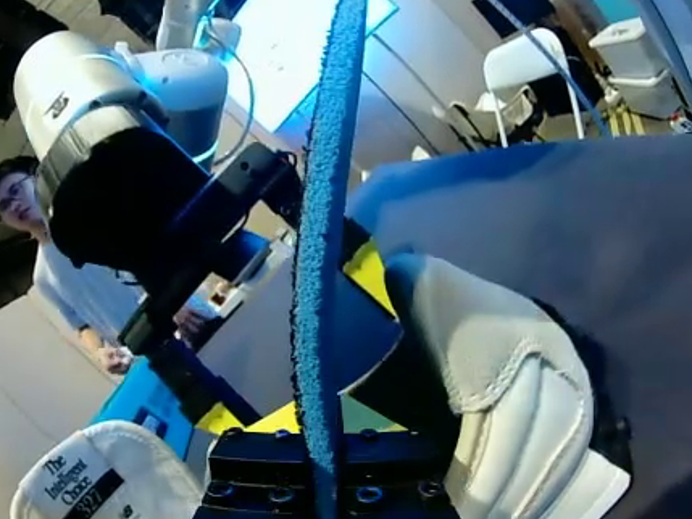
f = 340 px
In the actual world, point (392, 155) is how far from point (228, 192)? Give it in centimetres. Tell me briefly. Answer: About 210.1 cm apart.
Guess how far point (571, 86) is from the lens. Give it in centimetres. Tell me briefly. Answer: About 33.6 cm.
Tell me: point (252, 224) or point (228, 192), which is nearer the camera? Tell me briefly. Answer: Going with point (228, 192).
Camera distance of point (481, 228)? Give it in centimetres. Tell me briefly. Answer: I'd say 31.9 cm.
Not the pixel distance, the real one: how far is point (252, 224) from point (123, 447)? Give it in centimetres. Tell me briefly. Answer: 222.6 cm or so.
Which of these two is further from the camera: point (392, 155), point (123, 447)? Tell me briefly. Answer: Point (392, 155) is more distant.
